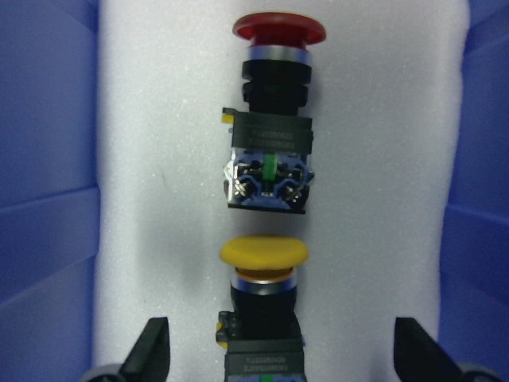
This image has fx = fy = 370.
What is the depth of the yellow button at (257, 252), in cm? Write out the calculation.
Real span: about 3.9 cm
Endpoints: (219, 253), (307, 251)
Span in pixels = sqrt((307 - 219)^2 + (253 - 251)^2) = 88 px
Depth = focal length * real span / span in pixels = 370 * 3.9 / 88 = 16.4 cm
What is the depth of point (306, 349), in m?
0.188
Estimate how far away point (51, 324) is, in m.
0.146
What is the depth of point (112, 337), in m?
0.185
